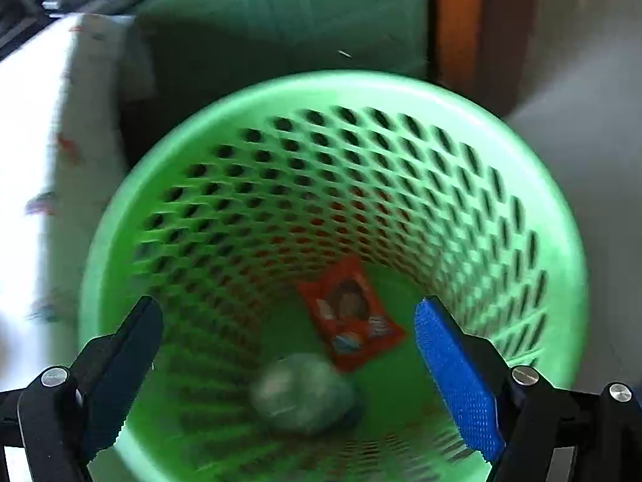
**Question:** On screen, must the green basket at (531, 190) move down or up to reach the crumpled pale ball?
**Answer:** down

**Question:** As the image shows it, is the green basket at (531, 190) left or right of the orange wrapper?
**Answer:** right

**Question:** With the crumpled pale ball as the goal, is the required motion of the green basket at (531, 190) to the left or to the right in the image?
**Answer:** left

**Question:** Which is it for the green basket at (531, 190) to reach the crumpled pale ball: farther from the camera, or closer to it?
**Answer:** farther

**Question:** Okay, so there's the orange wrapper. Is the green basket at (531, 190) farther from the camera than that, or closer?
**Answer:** closer

